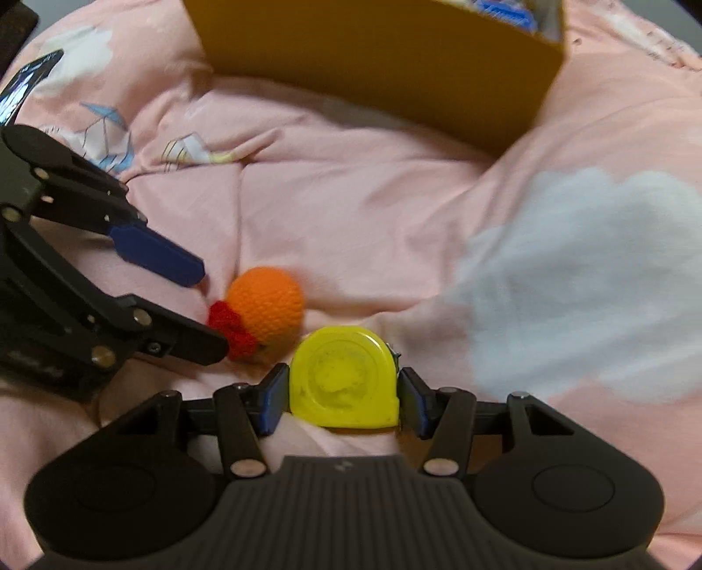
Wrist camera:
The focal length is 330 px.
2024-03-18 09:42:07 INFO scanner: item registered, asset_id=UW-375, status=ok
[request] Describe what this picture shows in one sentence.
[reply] A black gripper holds a yellow tape measure above pink fabric, with an orange and red knitted object, another black gripper and a brown box nearby.
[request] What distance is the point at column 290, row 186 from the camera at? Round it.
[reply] 8 inches
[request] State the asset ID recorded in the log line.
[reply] UW-375
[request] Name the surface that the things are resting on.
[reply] Rumpled pink fabric with pale cloud shapes
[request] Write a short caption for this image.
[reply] Gripper grasping a yellow tape measure
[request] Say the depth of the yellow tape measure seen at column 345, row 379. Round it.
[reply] 6 inches
